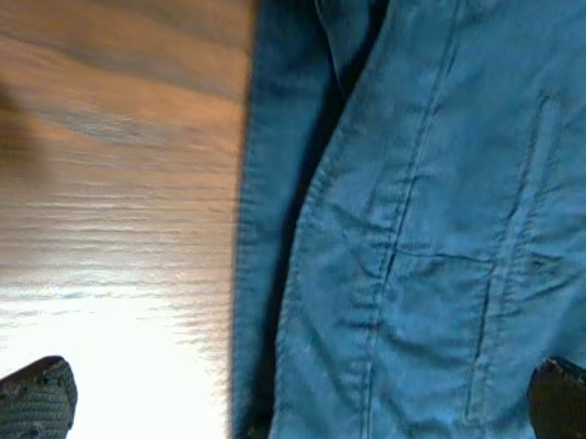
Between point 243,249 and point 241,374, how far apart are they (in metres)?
0.050

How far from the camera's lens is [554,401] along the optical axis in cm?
8.8

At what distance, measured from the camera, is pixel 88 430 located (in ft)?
0.526

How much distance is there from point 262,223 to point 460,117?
9.2 centimetres

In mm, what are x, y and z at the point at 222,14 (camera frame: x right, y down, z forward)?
(-21, -63, 147)

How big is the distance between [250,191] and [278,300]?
44mm

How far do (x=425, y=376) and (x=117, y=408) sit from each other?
132 millimetres

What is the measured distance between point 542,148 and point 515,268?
2.22 inches

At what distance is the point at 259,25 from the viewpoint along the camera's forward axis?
0.153 m

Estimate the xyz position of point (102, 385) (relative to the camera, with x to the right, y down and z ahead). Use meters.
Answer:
(-0.062, 0.054, 0.159)

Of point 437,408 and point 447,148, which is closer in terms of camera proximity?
point 447,148

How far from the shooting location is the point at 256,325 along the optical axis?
179 mm

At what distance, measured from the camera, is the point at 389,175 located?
0.601ft

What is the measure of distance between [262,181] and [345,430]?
11.6cm

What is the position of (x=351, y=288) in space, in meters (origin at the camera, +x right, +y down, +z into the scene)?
(0.023, 0.027, 0.190)

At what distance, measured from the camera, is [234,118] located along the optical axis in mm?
156

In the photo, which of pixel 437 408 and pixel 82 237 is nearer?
pixel 82 237

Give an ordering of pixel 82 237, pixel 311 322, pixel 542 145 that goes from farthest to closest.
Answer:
pixel 542 145, pixel 311 322, pixel 82 237

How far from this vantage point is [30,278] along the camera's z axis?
14.1cm

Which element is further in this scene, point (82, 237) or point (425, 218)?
point (425, 218)

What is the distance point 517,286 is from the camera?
22.7 cm

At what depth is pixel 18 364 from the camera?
145 mm

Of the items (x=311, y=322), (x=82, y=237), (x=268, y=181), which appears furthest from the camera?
(x=311, y=322)
